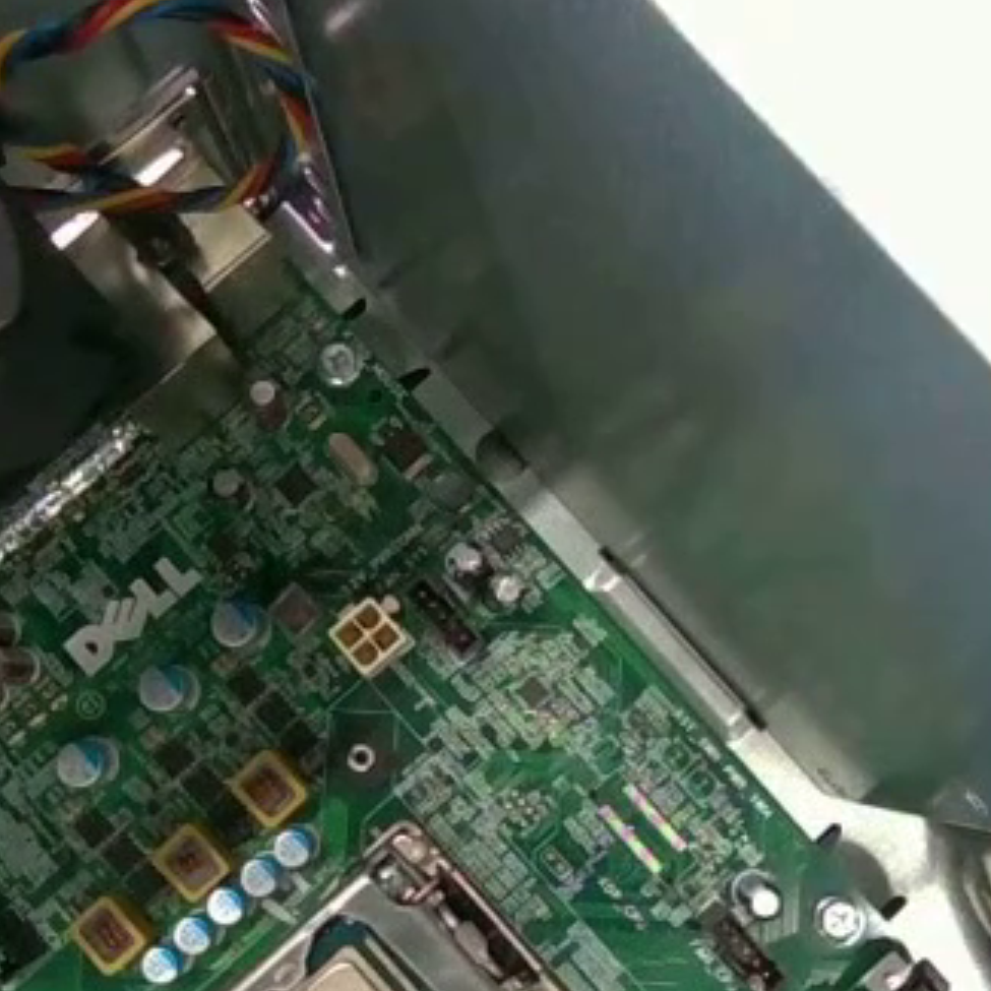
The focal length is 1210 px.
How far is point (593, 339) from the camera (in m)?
0.14
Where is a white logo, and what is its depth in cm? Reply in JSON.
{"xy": [123, 620], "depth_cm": 21.5}
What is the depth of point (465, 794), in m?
0.21
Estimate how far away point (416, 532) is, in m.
0.22
